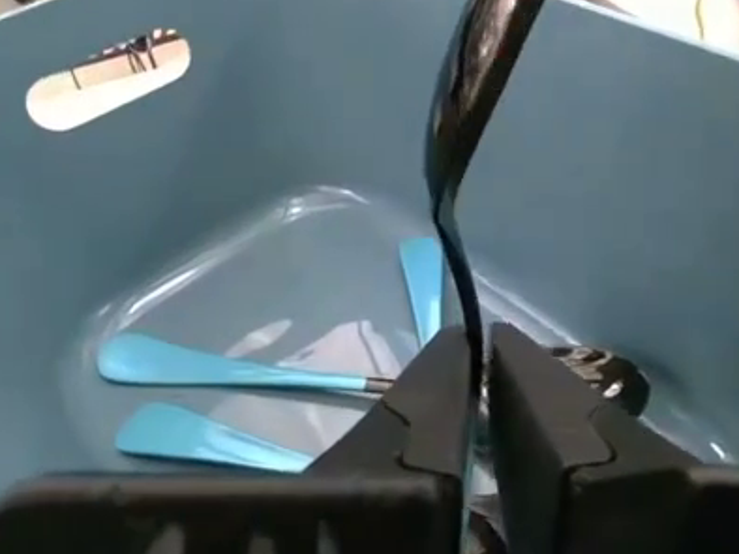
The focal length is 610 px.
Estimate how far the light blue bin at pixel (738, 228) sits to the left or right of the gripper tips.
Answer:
0.076 meters right
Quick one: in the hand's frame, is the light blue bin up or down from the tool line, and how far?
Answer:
0.004 meters up
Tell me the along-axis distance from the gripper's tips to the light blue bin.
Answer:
0.056 meters
